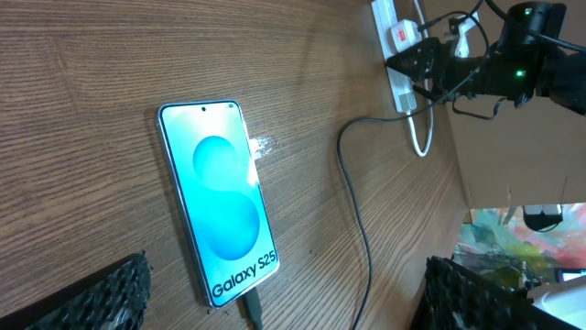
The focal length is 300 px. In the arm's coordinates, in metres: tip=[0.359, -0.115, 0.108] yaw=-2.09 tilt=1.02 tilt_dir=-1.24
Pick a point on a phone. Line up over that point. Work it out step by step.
Phone: at (202, 127)
Where the gripper would land: (138, 253)
Error right in the picture ~ 0.031 m
Error up in the picture ~ 0.088 m
Picture right, in the arm's axes = (cos(yaw), sin(yaw)) = (cos(-2.09), sin(-2.09)) = (-0.496, -0.868)
Picture up, in the arm's axes = (-sin(yaw), cos(yaw)) = (0.868, -0.496)
Move = error right * picture right + error up * picture up = 0.031 * (-0.496, -0.868) + 0.088 * (0.868, -0.496) = (0.061, -0.071) m
New position = tip + move = (0.359, -0.115) + (0.061, -0.071) = (0.420, -0.186) m
Distance to move = sqrt(0.061**2 + (-0.071)**2) = 0.094 m
Already lined up (within 0.02 m)? 0.094 >= 0.02, so no
